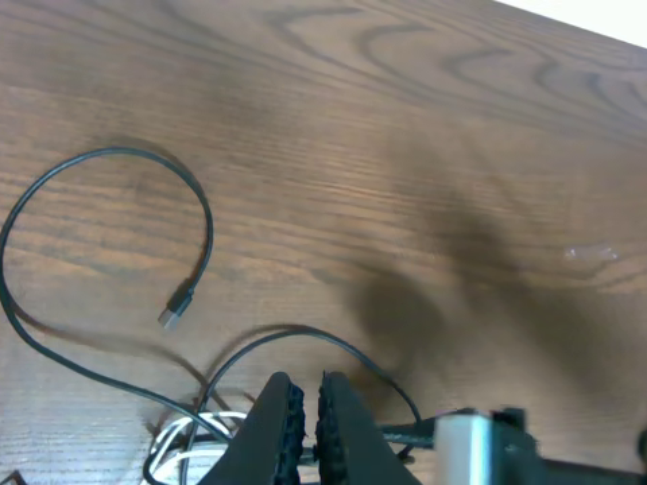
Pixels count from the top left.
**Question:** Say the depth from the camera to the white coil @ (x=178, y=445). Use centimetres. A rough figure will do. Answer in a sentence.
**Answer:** The camera is 32 centimeters from the white coil @ (x=178, y=445).

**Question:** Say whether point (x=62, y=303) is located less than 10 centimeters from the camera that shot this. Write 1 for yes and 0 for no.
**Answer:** 0

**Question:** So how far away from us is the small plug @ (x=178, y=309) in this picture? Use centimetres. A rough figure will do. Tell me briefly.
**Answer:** Roughly 33 centimeters.

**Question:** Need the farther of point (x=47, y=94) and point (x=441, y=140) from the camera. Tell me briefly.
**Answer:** Probably point (x=441, y=140).

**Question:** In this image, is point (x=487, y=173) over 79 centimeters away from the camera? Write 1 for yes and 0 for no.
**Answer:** 0

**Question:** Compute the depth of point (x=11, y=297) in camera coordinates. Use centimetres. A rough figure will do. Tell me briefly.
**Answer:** 30 centimeters, roughly.

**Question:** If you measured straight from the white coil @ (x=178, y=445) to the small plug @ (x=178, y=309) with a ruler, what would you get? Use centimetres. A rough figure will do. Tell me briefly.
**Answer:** Close to 10 centimeters.

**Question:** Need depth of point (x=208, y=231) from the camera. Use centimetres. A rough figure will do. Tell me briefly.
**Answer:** About 36 centimeters from the camera.

